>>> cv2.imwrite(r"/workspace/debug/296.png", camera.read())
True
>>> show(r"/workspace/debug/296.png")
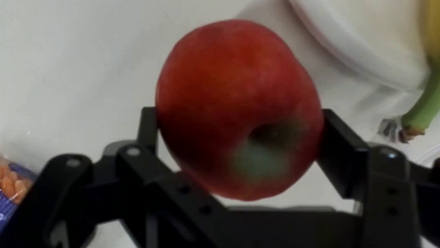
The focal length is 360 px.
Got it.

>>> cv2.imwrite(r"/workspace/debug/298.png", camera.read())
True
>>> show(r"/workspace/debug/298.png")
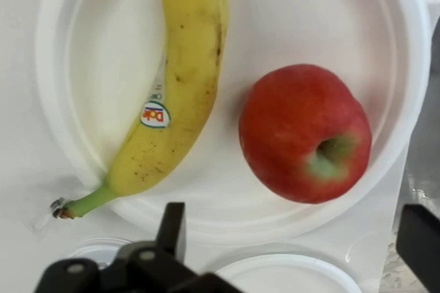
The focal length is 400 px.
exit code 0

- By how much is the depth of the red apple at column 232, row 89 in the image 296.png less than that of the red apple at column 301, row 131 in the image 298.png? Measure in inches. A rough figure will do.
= 3
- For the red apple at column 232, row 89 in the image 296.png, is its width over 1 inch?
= yep
